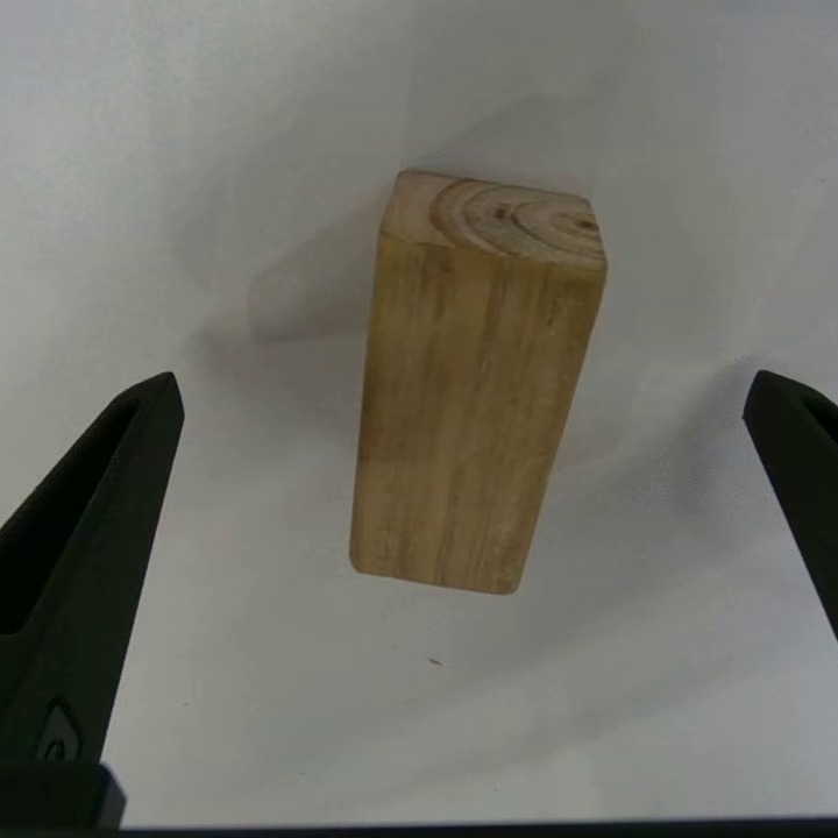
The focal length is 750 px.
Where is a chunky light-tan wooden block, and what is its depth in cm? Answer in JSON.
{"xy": [474, 396], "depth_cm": 10.4}
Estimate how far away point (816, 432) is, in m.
0.10
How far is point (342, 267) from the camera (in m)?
0.13
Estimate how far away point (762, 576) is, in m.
0.16
